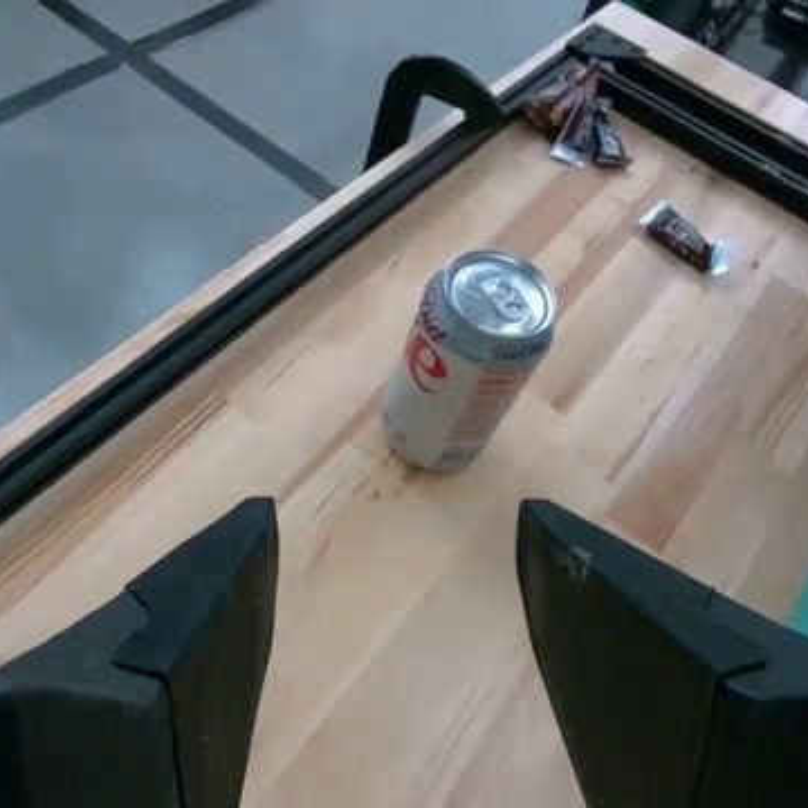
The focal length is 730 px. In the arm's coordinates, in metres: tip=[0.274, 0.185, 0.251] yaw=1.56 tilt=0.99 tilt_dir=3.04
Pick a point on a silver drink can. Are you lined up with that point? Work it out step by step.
Silver drink can: at (470, 357)
Going straight down, the gripper lands at: (286, 801)
Offset right in the picture ≈ 0.068 m
Offset up in the picture ≈ 0.168 m
Picture right, in the arm's axes = (cos(yaw), sin(yaw)) = (cos(1.56), sin(1.56)) = (0.011, 1.000)
Picture up, in the arm's axes = (-sin(yaw), cos(yaw)) = (-1.000, 0.011)
Move = offset right × picture right + offset up × picture up = 0.068 × (0.011, 1.000) + 0.168 × (-1.000, 0.011) = (-0.167, 0.070) m
New position = tip + move = (0.274, 0.185) + (-0.167, 0.070) = (0.107, 0.255) m
Distance to move = √((-0.167)² + 0.070²) = 0.181 m
Lined up (within 0.02 m)? 0.181 ≥ 0.02, so no
